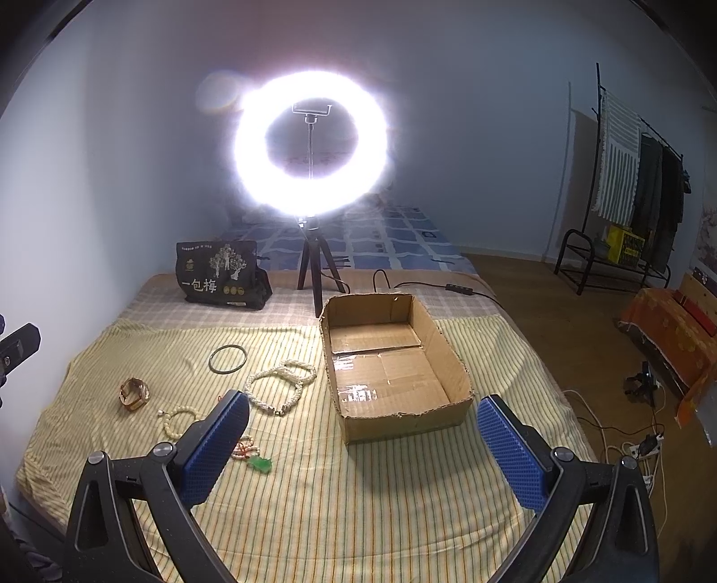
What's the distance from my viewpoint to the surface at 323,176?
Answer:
46.8 cm
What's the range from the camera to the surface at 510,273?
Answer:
164.6 cm
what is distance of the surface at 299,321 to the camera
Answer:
54.2 cm
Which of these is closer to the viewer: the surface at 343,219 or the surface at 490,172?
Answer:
the surface at 343,219
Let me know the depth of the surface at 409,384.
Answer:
39.7 cm
